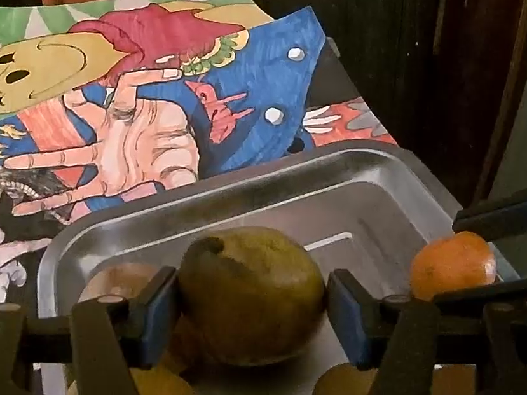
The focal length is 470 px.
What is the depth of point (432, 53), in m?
0.932
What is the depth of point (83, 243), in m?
0.223
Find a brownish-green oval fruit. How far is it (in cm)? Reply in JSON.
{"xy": [251, 287], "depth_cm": 13.2}
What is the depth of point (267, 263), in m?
0.135
